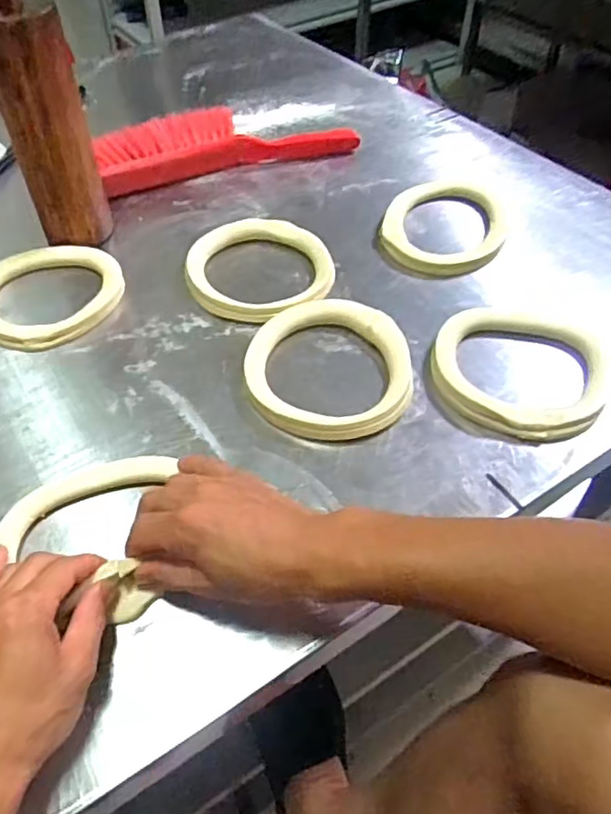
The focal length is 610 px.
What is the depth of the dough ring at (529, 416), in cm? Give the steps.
Endpoints: (429, 372), (609, 372)
Real size ≈ 15.8 cm
Size in the image = 609 − 429 = 180 px
Distance from the camera = focal length × real size ÷ size in the image = 610 × 15.8 ÷ 180 = 53.5 cm
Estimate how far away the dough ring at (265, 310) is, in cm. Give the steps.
Endpoints: (184, 270), (336, 270)
Real size ≈ 16.4 cm
Size in the image = 336 − 184 = 152 px
Distance from the camera = focal length × real size ÷ size in the image = 610 × 16.4 ÷ 152 = 65.8 cm
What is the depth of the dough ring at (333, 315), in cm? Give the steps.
Endpoints: (243, 370), (413, 371)
Real size ≈ 15.5 cm
Size in the image = √((413 − 243)² + (371 − 370)²) = 170 px
Distance from the camera = focal length × real size ÷ size in the image = 610 × 15.5 ÷ 170 = 55.6 cm
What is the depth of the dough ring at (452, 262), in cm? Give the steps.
Endpoints: (378, 228), (508, 228)
Real size ≈ 14.8 cm
Size in the image = 508 − 378 = 130 px
Distance from the camera = focal length × real size ÷ size in the image = 610 × 14.8 ÷ 130 = 69.4 cm
